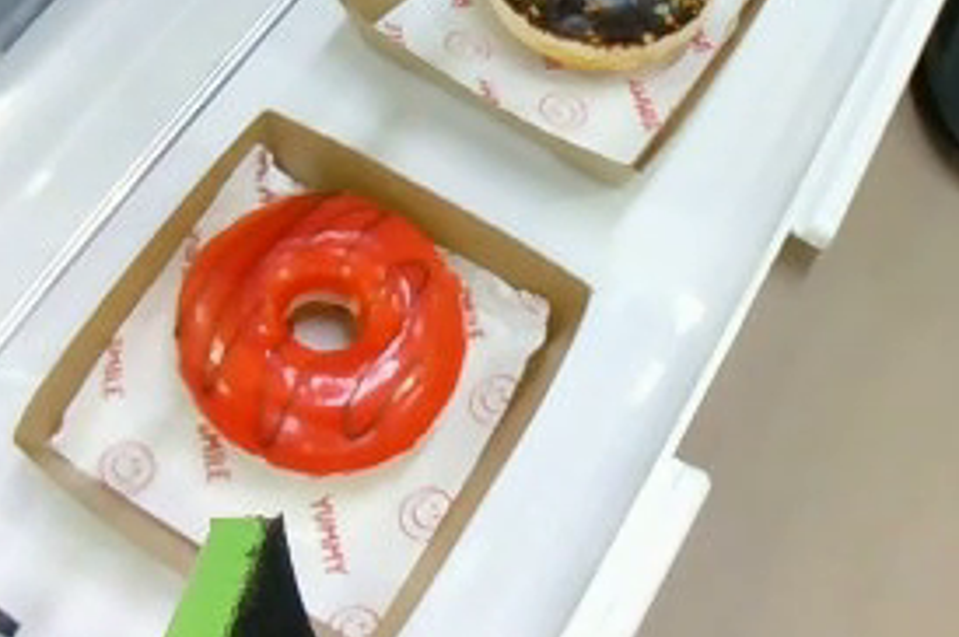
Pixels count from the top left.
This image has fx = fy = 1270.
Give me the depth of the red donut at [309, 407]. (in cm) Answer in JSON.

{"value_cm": 36.9}

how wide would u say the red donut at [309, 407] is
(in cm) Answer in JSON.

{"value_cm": 9.1}

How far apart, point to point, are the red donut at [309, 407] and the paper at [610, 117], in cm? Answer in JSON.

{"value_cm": 16.9}

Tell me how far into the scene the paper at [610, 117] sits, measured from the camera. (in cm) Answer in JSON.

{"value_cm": 47.7}

